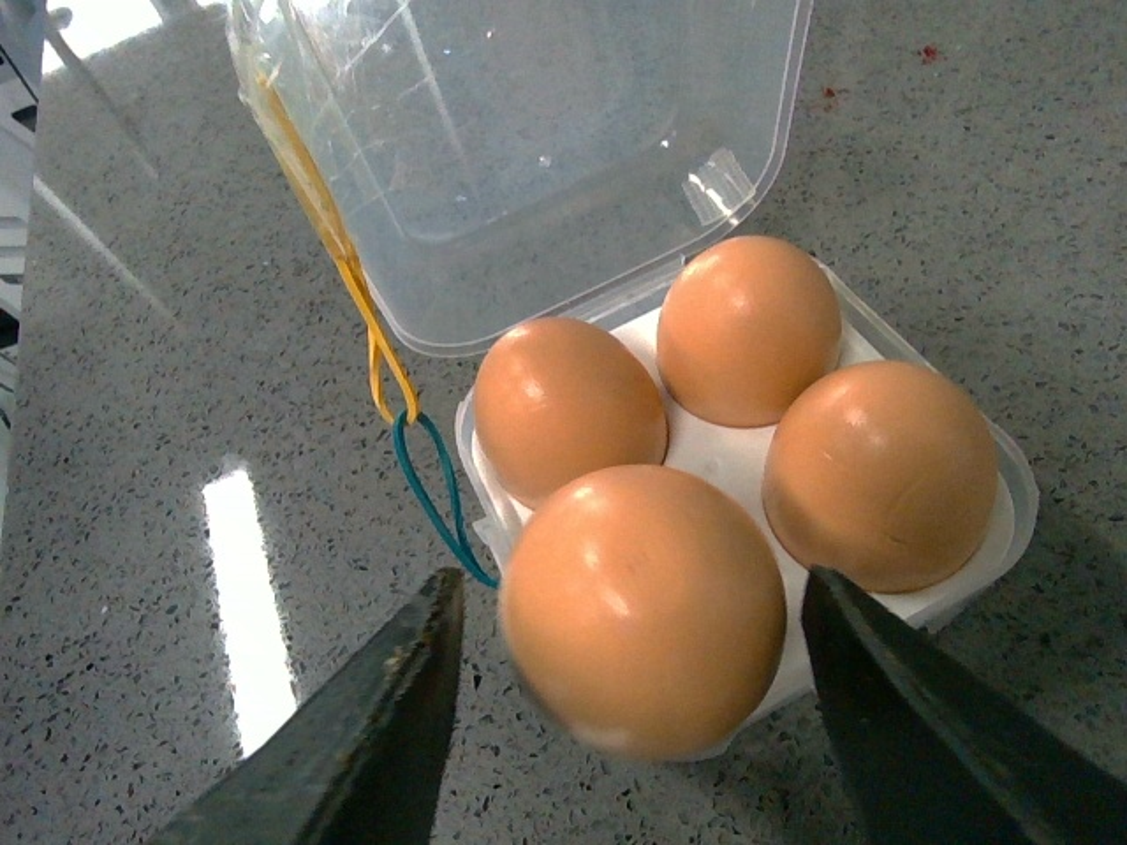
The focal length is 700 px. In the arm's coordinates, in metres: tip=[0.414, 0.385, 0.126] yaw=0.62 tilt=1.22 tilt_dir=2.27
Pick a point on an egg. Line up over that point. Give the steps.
Egg: at (643, 608)
Spot straight below the gripper: (620, 588)
Error right in the image ≈ 0.004 m
Error up in the image ≈ -0.008 m
Image right, in the arm's axes = (cos(yaw), sin(yaw)) = (cos(0.62), sin(0.62)) = (0.814, 0.581)
Image up, in the arm's axes = (-sin(yaw), cos(yaw)) = (-0.581, 0.814)
Move = error right * image right + error up * image up = 0.004 * (0.814, 0.581) + (-0.008) * (-0.581, 0.814) = (0.008, -0.004) m
Target = tip + move = (0.414, 0.385) + (0.008, -0.004) = (0.422, 0.381) m
Distance to move = sqrt(0.008^2 + (-0.004)^2) = 0.009 m
Already lined up (within 0.02 m)? 0.009 < 0.02, so yes
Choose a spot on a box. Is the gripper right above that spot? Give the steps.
Box: at (1004, 530)
Spot straight below the gripper: (620, 588)
Error right in the image ≈ 0.067 m
Error up in the image ≈ 0.020 m
Image right, in the arm's axes = (cos(yaw), sin(yaw)) = (cos(0.62), sin(0.62)) = (0.814, 0.581)
Image up, in the arm's axes = (-sin(yaw), cos(yaw)) = (-0.581, 0.814)
Move = error right * image right + error up * image up = 0.067 * (0.814, 0.581) + 0.020 * (-0.581, 0.814) = (0.043, 0.055) m
Target = tip + move = (0.414, 0.385) + (0.043, 0.055) = (0.457, 0.440) m
Distance to move = sqrt(0.043^2 + 0.055^2) = 0.070 m
Lined up (within 0.02 m)? 0.070 >= 0.02, so no
